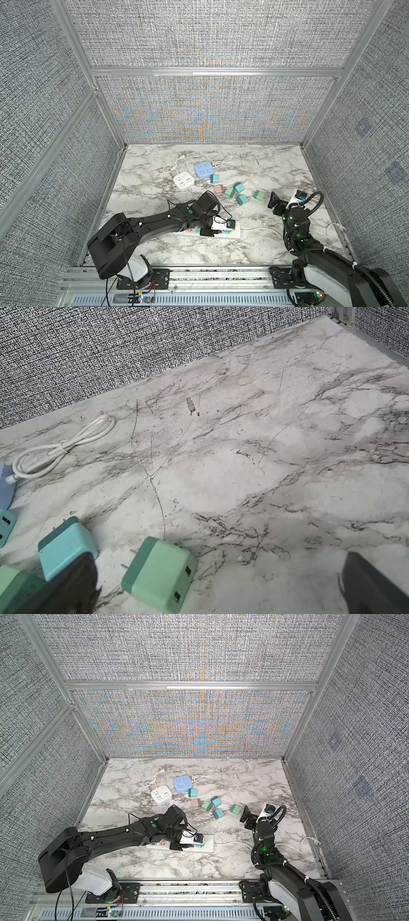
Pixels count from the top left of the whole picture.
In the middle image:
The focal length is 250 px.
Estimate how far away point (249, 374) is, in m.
0.416
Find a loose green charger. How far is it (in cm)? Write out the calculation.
Location: (159, 575)
Endpoints: (132, 560), (189, 588)
Apparent size = √((189 − 132)² + (588 − 560)²) = 64 px
Actual size ≈ 5.1 cm
Distance = focal length × actual size ÷ apparent size = 250 × 5.1 ÷ 64 = 19.9 cm
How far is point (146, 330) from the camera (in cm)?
51.2
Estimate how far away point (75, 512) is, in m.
0.300
